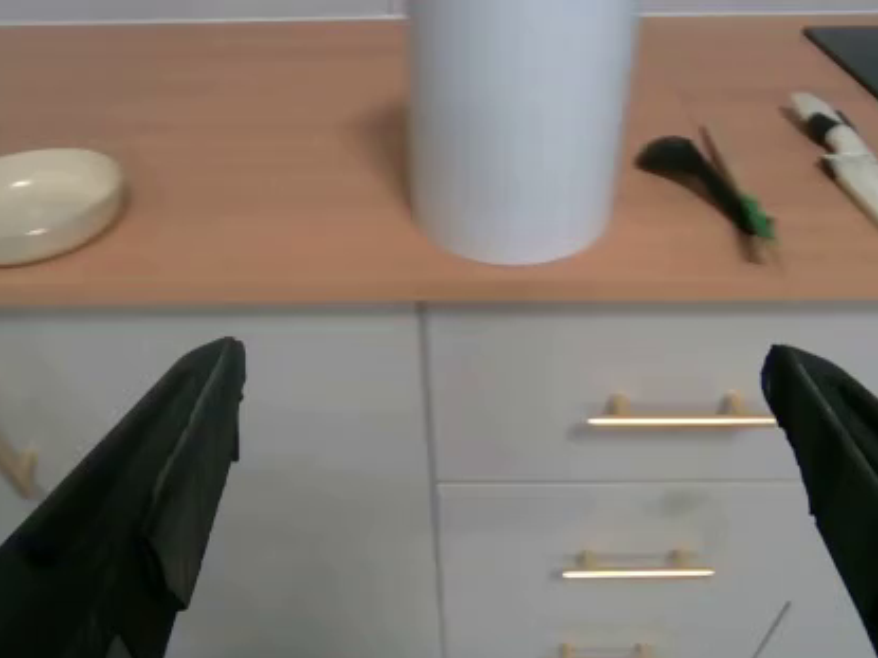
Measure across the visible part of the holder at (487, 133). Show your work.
True size ≈ 11.7 cm
Endpoints: (409, 133), (620, 133)
Size in pixels = 620 − 409 = 211 px
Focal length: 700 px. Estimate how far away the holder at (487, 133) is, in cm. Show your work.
Depth = focal length × true size / size in pixels = 700 × 11.7 / 211 = 38.8 cm
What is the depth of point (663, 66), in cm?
64.1
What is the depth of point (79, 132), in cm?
53.4
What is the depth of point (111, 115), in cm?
55.9
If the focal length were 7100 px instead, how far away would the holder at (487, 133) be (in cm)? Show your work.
Depth = focal length × true size / size in pixels = 7100 × 11.7 / 211 = 393.7 cm
